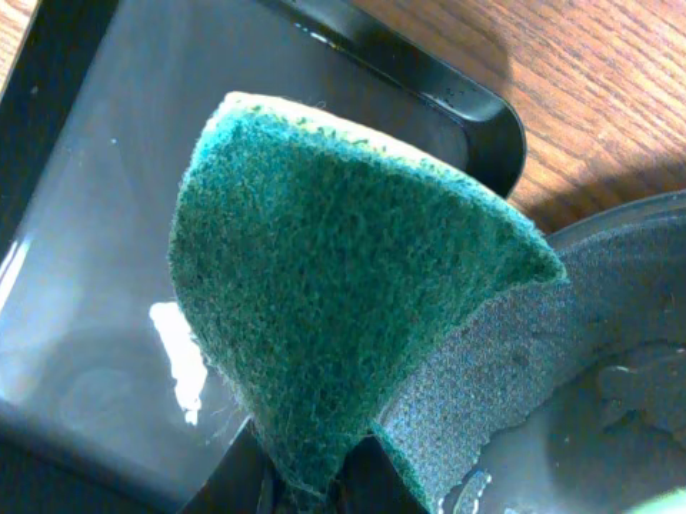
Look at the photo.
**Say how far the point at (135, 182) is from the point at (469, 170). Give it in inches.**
Approximately 6.2 in.

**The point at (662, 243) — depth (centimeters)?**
The point at (662, 243) sits about 24.3 cm away.

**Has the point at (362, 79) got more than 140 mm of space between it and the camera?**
yep

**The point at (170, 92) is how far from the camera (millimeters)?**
I'd say 202 mm.

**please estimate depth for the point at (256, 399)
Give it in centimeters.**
Roughly 7.0 cm from the viewpoint.

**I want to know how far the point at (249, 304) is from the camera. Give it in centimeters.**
Maybe 6.8 cm.

